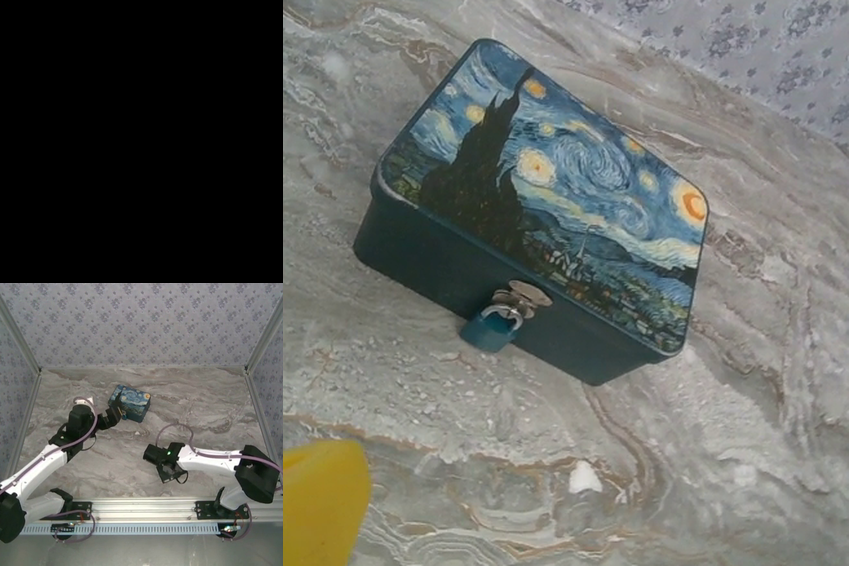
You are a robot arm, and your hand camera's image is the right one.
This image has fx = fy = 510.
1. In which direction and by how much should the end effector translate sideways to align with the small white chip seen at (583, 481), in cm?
Roughly 2.0 cm to the left for the small white chip seen at (583, 481).
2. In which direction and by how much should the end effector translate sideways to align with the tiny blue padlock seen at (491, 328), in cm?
Roughly 6.7 cm to the left for the tiny blue padlock seen at (491, 328).
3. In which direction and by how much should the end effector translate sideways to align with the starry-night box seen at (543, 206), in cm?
Roughly 3.8 cm to the left for the starry-night box seen at (543, 206).
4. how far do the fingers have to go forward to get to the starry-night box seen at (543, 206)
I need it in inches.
Estimated 7.0 in.
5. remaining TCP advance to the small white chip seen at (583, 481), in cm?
Estimated 14.3 cm.
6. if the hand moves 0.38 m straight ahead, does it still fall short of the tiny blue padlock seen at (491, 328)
No
